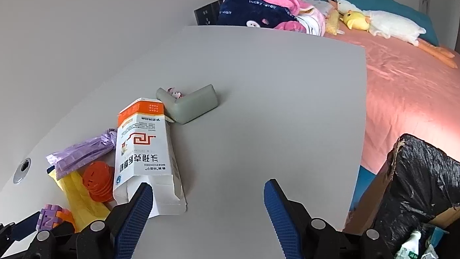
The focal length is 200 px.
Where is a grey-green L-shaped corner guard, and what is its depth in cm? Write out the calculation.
Position in the image: (192, 103)
Edge pixels: (164, 106), (218, 103)
Apparent span = sqrt((218 - 164)**2 + (106 - 103)**2) = 54 px
Real span ~ 6.7 cm
Depth = focal length * real span / apparent span = 200 * 6.7 / 54 = 24.8 cm
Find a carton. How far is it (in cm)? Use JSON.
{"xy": [146, 156], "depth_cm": 18.2}
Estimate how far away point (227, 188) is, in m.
0.179
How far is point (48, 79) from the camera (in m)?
0.303
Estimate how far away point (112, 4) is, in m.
0.354
